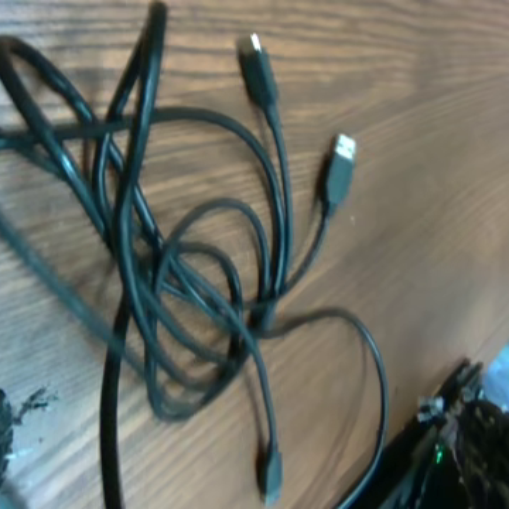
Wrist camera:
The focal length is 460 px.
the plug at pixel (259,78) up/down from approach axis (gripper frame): 0.053 m up
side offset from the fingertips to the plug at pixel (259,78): 0.009 m right
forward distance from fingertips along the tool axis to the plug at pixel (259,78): 0.150 m
